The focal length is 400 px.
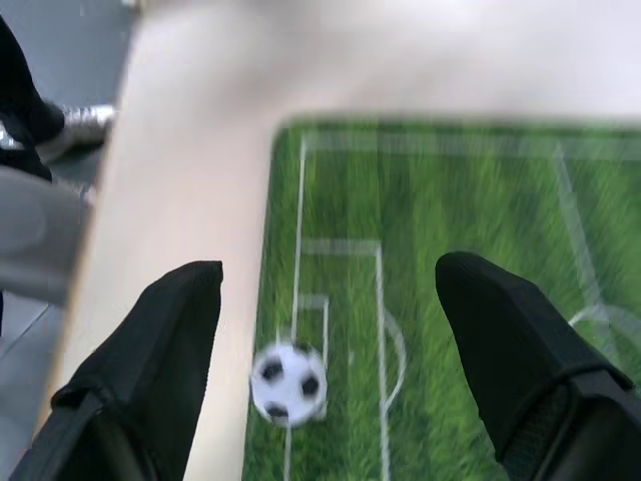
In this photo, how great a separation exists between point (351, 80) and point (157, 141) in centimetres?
9.2

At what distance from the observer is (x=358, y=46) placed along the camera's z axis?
19.2 centimetres

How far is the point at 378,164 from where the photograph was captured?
163 mm

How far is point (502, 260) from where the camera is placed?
145 mm

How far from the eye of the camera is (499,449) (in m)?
0.07

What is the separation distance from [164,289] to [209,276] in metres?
0.02

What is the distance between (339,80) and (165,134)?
0.08m

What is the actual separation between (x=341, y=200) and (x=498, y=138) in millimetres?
73

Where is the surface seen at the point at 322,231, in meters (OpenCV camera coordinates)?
(0.003, -0.003, 0.152)

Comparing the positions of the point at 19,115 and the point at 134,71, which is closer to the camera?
the point at 134,71

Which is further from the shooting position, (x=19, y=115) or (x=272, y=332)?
(x=19, y=115)

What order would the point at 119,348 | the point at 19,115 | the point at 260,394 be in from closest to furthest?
1. the point at 119,348
2. the point at 260,394
3. the point at 19,115

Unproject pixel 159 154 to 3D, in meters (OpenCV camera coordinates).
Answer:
(-0.067, -0.037, 0.171)

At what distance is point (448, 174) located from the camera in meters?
0.16

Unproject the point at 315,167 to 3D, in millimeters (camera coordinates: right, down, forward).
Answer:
(0, -30, 164)

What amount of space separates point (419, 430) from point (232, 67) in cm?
17.3

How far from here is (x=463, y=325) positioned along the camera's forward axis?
9.1 centimetres

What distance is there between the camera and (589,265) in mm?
143

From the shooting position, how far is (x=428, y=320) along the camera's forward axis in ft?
0.45

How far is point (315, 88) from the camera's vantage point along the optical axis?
0.18 m

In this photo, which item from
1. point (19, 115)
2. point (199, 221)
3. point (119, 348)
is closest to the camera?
point (119, 348)

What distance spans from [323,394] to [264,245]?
0.191ft

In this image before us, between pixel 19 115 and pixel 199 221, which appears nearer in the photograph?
pixel 199 221
